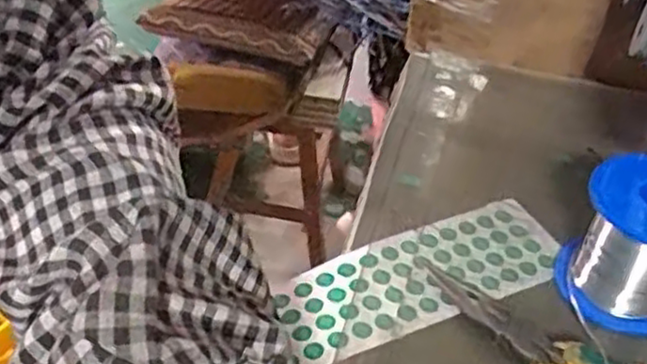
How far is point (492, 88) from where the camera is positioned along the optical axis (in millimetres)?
525

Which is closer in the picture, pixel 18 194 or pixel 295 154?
pixel 18 194

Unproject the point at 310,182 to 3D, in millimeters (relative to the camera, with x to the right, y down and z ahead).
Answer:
(-26, 2, 1478)

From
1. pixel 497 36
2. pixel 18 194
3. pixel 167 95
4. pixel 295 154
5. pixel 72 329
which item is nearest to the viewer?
pixel 72 329

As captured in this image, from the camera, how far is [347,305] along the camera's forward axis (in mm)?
353

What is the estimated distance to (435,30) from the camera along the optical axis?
55.0 centimetres

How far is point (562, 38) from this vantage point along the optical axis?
55.3 cm

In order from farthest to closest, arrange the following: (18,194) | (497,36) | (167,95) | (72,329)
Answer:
(497,36)
(167,95)
(18,194)
(72,329)

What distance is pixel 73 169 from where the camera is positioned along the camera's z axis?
0.258 metres

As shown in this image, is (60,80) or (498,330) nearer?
(60,80)

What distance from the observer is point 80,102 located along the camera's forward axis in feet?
0.874

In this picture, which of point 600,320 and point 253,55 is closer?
point 600,320

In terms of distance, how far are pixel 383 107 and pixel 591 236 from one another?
0.969 meters

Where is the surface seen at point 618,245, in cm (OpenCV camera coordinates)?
(13.9, 3.0, 33.5)

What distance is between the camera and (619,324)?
0.353 m

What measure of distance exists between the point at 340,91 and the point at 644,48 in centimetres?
77.5

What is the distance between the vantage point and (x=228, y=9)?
1.089 meters

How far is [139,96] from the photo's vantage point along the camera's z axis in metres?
0.288

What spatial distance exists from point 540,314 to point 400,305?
0.070m

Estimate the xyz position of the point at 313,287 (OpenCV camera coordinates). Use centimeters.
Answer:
(-0.5, 5.4, 36.4)

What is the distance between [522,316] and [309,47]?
2.290ft

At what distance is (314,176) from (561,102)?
98.9 cm

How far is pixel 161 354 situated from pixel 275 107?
860 mm
